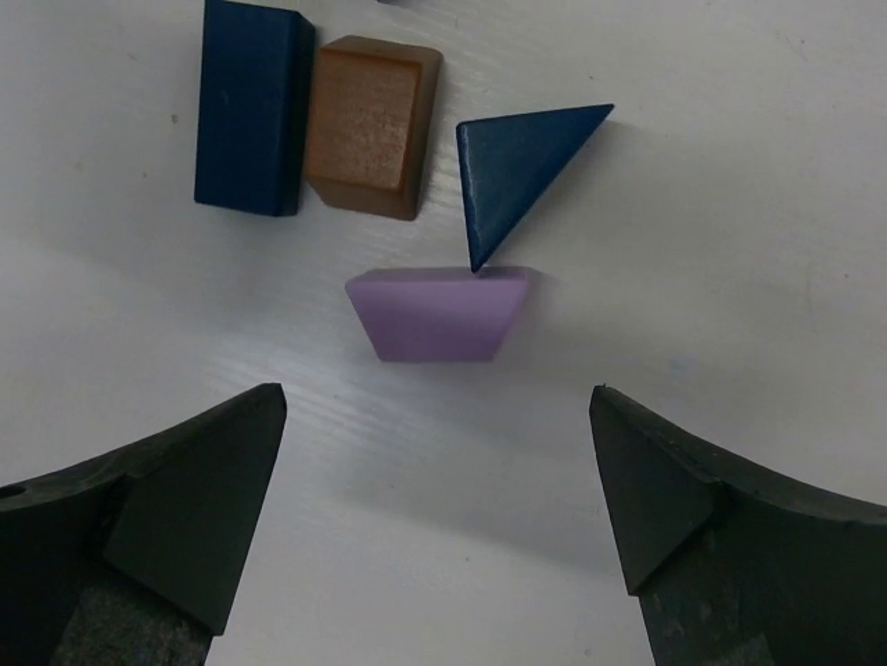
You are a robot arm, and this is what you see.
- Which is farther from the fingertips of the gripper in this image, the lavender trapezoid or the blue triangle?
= blue triangle
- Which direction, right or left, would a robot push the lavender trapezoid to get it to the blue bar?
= left
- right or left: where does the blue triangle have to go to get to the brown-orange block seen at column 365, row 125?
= left
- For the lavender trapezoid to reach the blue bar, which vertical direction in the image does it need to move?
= up
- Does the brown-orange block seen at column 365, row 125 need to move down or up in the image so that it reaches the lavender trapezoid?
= down
